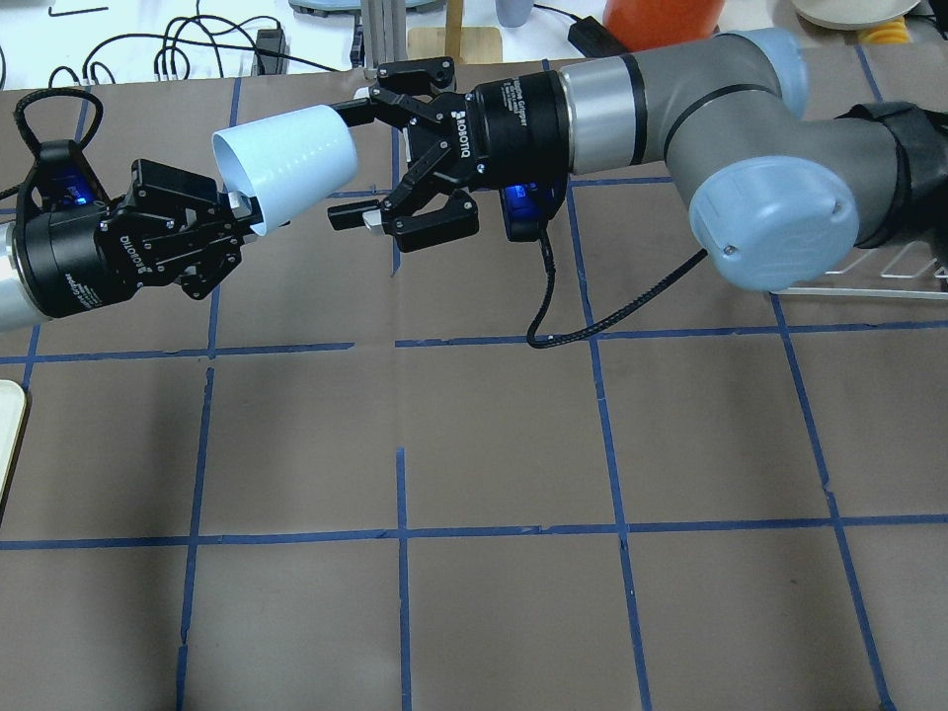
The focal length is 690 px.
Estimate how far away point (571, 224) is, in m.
0.944
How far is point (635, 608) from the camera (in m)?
0.740
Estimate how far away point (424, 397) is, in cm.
85.2
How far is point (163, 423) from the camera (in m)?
0.860
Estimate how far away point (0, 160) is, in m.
1.046
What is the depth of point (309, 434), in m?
0.837
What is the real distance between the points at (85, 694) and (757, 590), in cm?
72.9
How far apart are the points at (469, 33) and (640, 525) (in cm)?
86.9
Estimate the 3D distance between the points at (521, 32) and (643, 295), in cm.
59.2
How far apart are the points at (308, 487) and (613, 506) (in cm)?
35.2
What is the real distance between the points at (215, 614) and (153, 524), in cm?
12.8
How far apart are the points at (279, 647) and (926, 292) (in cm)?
89.5
